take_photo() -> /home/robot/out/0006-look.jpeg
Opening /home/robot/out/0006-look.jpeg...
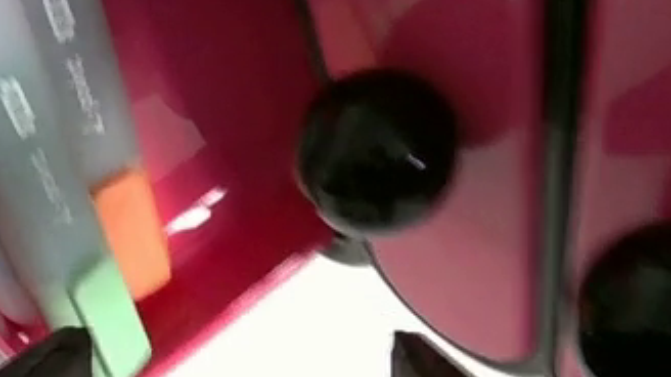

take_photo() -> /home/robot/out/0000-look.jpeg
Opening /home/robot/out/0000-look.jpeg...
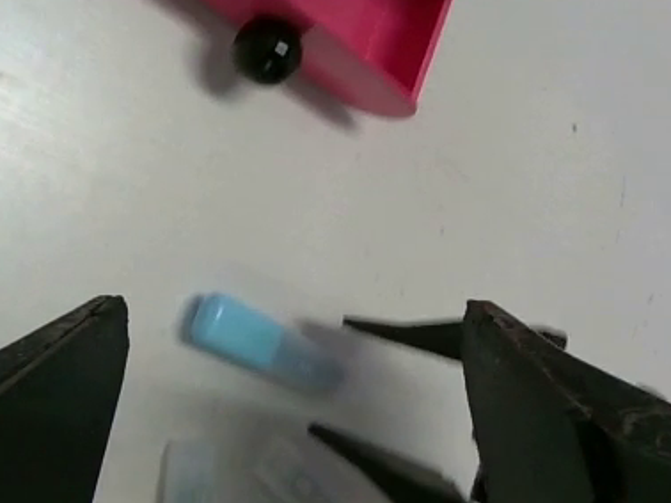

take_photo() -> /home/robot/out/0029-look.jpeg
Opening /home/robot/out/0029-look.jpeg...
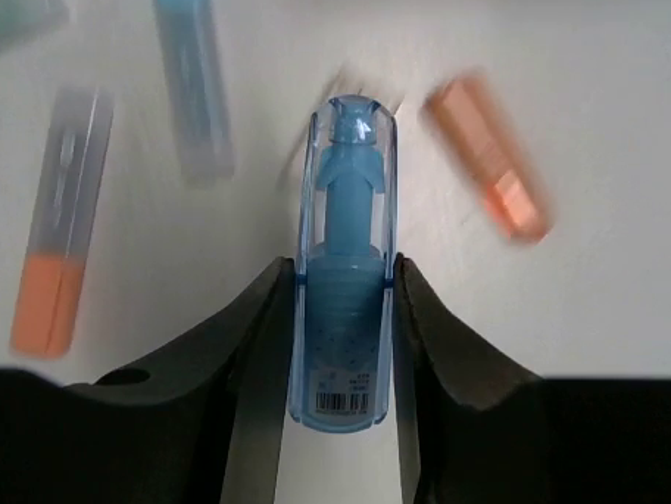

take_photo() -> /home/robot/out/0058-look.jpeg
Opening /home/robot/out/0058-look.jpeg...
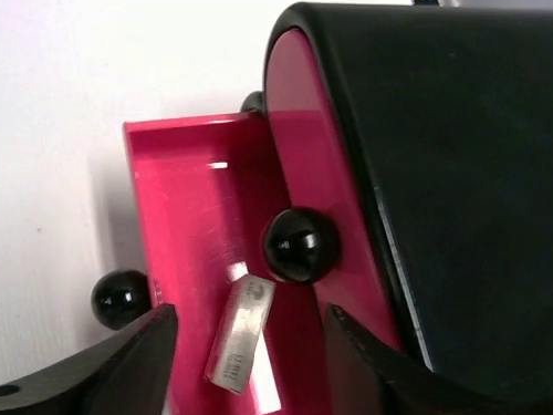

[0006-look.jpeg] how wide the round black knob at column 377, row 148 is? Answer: 3.0cm
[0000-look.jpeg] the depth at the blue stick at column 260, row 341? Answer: 32.7cm
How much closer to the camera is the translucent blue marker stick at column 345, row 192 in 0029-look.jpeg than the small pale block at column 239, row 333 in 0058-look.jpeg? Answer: 6.1cm
